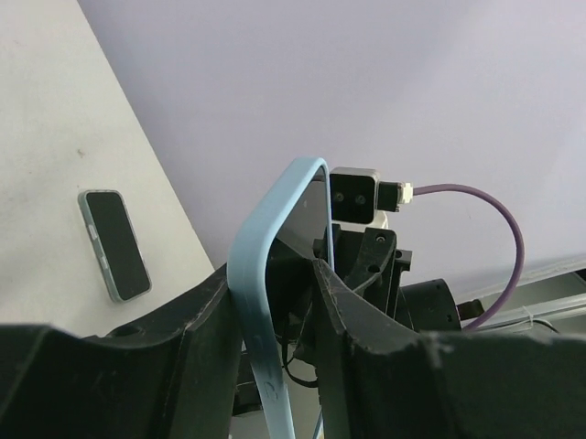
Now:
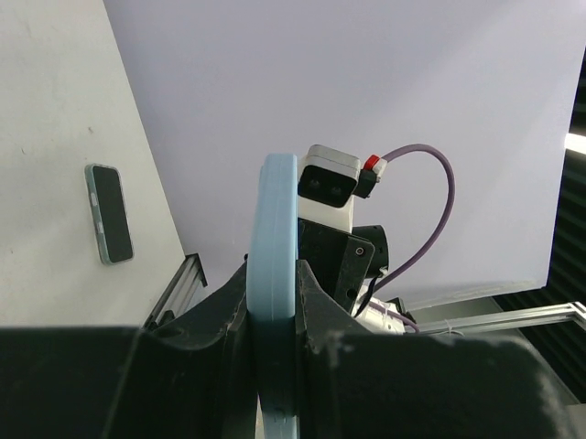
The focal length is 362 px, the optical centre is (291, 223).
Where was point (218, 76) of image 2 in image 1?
[219, 67]
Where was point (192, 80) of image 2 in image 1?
[192, 76]
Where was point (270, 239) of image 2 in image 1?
moved
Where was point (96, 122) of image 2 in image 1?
[86, 142]
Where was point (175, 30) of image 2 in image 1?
[163, 24]
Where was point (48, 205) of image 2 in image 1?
[33, 249]
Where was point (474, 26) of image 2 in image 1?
out of view
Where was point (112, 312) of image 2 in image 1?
hidden
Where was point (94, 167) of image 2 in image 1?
[89, 195]
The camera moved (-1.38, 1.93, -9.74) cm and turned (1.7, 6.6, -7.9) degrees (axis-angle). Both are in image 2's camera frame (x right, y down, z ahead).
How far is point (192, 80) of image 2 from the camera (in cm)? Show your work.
Same point in image 1: (192, 76)
Lens distortion: small
Without the rotation = (192, 76) rotated by (-1.7, -6.6, 7.9) degrees = (169, 68)
Parallax in x = 169 − 192 = -23 px
Pixels from centre = 169 − 291 = -122 px
Depth = (focal length × move right − pixels from centre × move ahead) ÷ parallax = (362 × (-1.38) − (-122) × (-9.74)) ÷ (-23) = (-499.56 − 1188.28) ÷ (-23) = -1687.84 ÷ (-23) = 73.4 cm
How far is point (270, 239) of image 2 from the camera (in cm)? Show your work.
Same point in image 1: it moved, so can't triangulate
Depth by eye ≈ 10.1 cm
